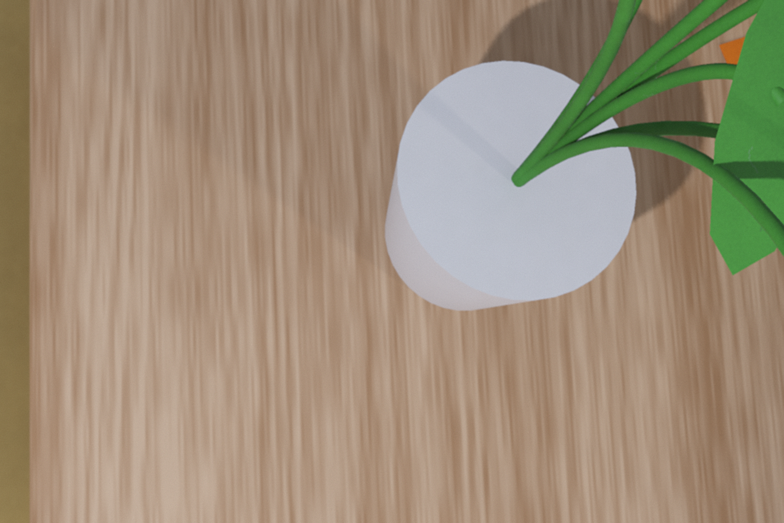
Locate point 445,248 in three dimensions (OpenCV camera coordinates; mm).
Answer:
(17, -4, 539)

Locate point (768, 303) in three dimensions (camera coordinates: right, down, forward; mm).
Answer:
(142, 16, 640)

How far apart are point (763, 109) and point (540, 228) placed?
155mm

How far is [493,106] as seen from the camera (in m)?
0.56

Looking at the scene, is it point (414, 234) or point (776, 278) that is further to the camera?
point (776, 278)

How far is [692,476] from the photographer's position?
2.025 feet

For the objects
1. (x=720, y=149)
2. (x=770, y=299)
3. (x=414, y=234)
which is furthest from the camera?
(x=770, y=299)

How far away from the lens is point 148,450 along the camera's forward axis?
1.890 ft

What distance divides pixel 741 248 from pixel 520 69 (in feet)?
0.56

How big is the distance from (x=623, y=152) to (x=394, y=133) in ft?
0.32

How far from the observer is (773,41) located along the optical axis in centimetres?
39.8

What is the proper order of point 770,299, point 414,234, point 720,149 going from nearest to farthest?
1. point 720,149
2. point 414,234
3. point 770,299

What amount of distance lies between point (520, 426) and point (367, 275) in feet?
0.25

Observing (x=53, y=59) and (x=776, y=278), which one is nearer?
(x=53, y=59)

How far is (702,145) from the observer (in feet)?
2.13

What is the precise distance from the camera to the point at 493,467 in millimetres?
602

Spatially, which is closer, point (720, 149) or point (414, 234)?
point (720, 149)

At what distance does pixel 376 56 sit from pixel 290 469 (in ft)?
0.52

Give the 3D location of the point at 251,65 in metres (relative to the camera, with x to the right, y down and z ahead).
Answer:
(-0.051, -0.071, 0.617)

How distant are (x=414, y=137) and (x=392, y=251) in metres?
0.07

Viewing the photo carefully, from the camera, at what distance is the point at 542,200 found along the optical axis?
55.1 cm

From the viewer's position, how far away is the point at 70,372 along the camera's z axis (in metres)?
0.58

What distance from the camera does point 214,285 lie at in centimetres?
59.5
